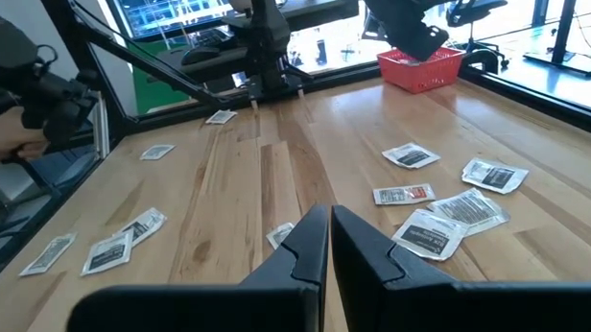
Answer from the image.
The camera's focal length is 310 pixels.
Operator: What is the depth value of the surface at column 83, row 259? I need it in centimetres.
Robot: In camera coordinates, the surface at column 83, row 259 has a depth of 35.7 centimetres.
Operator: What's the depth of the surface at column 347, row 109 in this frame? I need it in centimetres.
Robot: From the lens, the surface at column 347, row 109 is about 57.8 centimetres away.
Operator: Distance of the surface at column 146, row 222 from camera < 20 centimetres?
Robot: no
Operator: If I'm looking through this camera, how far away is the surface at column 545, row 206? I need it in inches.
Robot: The surface at column 545, row 206 lies at roughly 11.1 inches from the camera.
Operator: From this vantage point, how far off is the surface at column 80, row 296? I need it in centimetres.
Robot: From the lens, the surface at column 80, row 296 is about 30.8 centimetres away.
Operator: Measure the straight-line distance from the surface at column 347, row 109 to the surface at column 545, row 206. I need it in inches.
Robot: A straight line from the surface at column 347, row 109 to the surface at column 545, row 206 would be 14.0 inches long.
